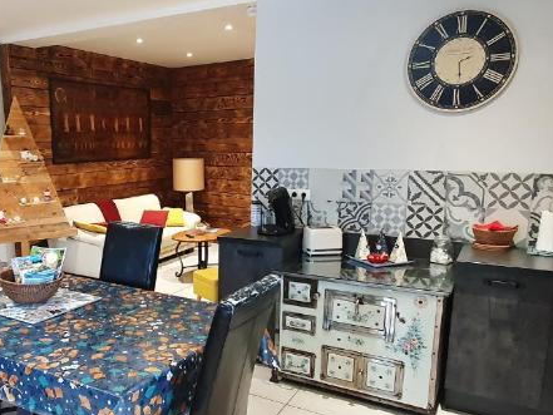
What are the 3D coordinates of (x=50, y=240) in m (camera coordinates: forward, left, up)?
(5.00, 2.35, -0.33)

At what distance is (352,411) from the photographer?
2796mm

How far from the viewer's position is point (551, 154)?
10.0 feet

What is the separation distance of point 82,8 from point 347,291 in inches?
113

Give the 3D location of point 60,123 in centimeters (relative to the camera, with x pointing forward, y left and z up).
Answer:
(527, 233, 91)

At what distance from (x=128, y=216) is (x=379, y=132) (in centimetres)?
364

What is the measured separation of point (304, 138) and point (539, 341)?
170 cm

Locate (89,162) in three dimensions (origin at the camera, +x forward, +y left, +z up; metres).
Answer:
(5.73, 2.19, 0.53)

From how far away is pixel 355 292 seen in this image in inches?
109

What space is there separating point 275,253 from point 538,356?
135 cm

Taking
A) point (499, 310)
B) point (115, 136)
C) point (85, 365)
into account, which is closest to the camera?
point (85, 365)

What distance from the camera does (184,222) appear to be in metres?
6.22

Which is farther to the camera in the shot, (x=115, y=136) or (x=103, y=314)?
(x=115, y=136)

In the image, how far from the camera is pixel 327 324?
285cm

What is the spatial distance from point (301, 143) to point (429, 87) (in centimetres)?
79

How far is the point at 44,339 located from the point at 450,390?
2.13 metres

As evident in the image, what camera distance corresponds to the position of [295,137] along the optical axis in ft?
11.4

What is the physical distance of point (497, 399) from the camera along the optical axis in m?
2.77

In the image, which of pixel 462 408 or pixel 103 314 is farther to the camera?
pixel 462 408

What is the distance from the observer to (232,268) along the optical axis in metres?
3.15

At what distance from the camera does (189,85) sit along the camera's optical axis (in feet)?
23.0

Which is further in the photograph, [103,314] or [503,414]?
[503,414]

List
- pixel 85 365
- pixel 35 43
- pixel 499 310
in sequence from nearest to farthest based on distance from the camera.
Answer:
1. pixel 85 365
2. pixel 499 310
3. pixel 35 43
